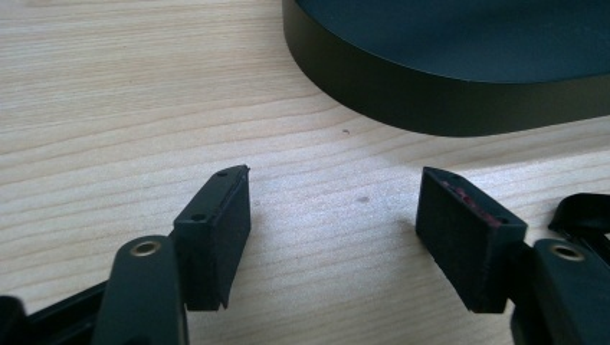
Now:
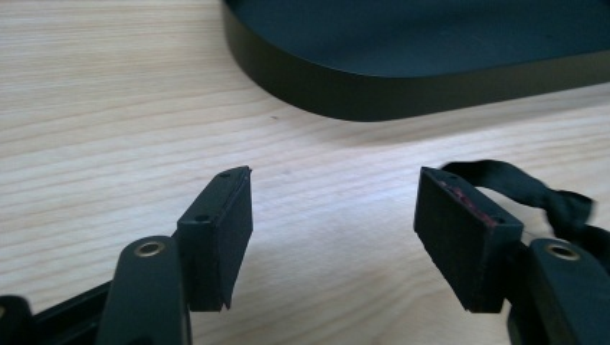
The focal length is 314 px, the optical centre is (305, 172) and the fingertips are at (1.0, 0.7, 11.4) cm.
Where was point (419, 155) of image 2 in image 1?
[529, 181]
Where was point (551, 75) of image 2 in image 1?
out of view
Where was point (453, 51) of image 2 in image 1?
[562, 47]
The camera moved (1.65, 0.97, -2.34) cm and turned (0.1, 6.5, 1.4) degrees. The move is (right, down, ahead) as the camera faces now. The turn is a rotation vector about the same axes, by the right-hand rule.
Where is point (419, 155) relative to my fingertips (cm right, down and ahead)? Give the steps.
In image 1: (529, 181)
Lens distortion: small
Corrected for the turn = (529, 181) rotated by (-0.1, -6.5, -1.4) degrees = (479, 176)
Shift in x = 479 − 419 = 60 px
Pixels from centre = 479 − 305 = 174 px
Depth = (focal length × move right − pixels from centre × move ahead) ÷ shift = (314 × 1.65 − 174 × (-2.34)) ÷ 60 = (518.1 − (-407.16)) ÷ 60 = 925.26 ÷ 60 = 15.4 cm
Right of the camera = (x − centre x) × depth ÷ focal length = (419 − 305) × 15.4 ÷ 314 = 5.6 cm
Down from the camera = (y − centre y) × depth ÷ focal length = (155 − 172) × 15.4 ÷ 314 = -0.8 cm
Offset = (right, down, depth) − fingertips = (5.6, -0.8, 15.4) − (1.0, 0.7, 11.4) = (4.6, -1.5, 4.0) cm
If I closed now, would that point be between the fingertips? no
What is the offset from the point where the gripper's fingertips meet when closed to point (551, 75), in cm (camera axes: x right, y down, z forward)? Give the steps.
In image 1: out of view, so can't triangulate
Depth by eye ≈ 16.2 cm
Right of the camera ≈ 12.9 cm
Down from the camera ≈ -5.1 cm
Offset = (right, down, depth) − fingertips = (12.9, -5.1, 16.2) − (1.0, 0.7, 11.4) = (11.9, -5.8, 4.8) cm
If I closed now, would that point be between the fingertips? no
